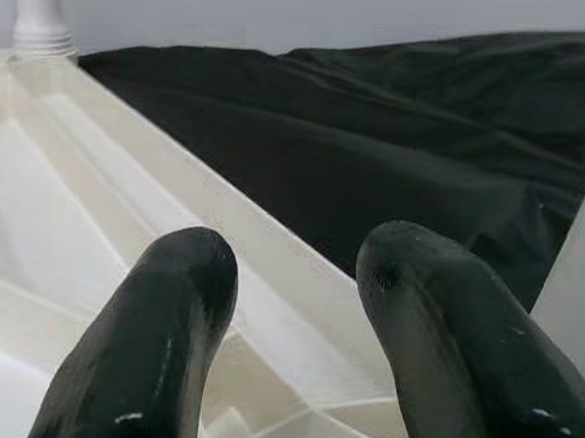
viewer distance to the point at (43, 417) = 6 cm
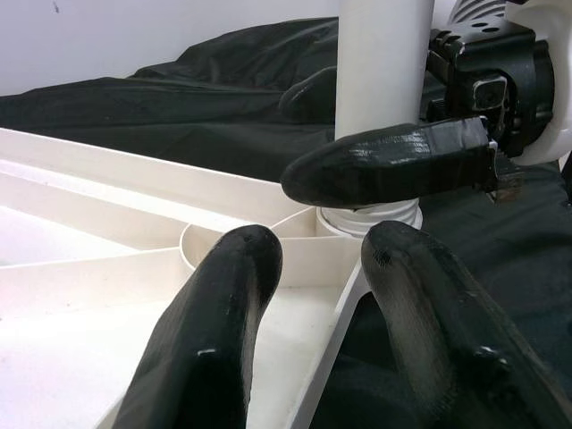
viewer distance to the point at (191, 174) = 24 cm
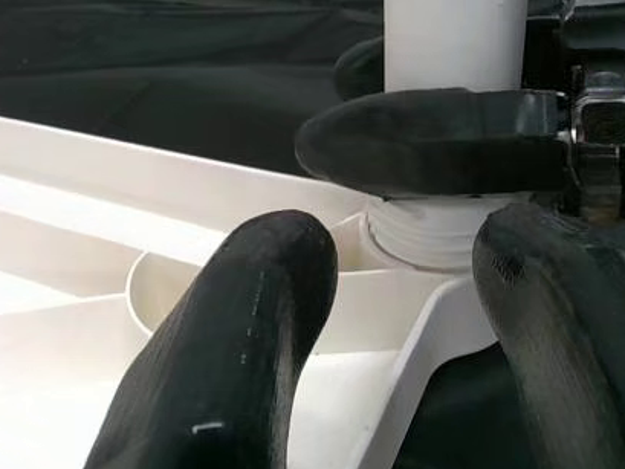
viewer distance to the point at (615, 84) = 13 cm
